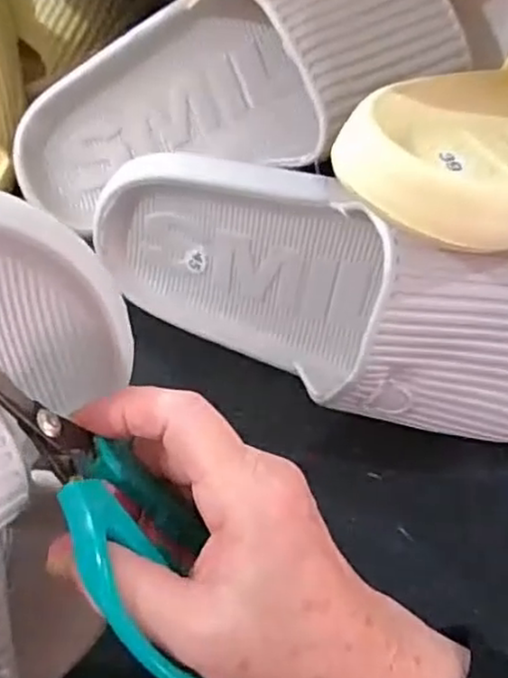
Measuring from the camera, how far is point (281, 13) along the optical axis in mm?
333

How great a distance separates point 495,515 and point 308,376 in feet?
0.399

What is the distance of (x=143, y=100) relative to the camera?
398 millimetres

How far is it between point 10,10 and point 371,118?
333mm

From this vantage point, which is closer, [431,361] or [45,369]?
[45,369]

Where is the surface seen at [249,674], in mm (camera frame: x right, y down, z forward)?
(-1, 106, 209)

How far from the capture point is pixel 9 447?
8.48 inches

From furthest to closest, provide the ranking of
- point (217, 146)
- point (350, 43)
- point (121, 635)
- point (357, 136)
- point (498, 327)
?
1. point (217, 146)
2. point (350, 43)
3. point (498, 327)
4. point (357, 136)
5. point (121, 635)

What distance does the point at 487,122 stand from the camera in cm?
29.9

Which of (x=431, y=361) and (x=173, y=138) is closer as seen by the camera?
(x=431, y=361)

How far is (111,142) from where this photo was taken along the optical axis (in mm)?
399

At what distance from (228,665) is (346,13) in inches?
11.29

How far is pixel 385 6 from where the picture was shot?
34.4 centimetres

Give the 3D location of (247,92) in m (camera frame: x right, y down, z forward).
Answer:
(-0.004, -0.131, 0.391)

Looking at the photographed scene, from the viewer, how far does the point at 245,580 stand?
21.1cm

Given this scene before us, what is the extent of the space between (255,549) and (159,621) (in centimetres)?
3.7

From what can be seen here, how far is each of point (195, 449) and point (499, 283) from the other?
0.486 ft

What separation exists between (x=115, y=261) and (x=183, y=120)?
0.087 m

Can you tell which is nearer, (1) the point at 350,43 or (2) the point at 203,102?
(1) the point at 350,43

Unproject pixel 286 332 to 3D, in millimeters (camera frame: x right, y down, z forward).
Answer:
(17, -2, 370)

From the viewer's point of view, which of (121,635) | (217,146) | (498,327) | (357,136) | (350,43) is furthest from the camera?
(217,146)

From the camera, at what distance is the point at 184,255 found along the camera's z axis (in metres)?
0.373

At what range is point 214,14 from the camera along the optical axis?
38.4 cm
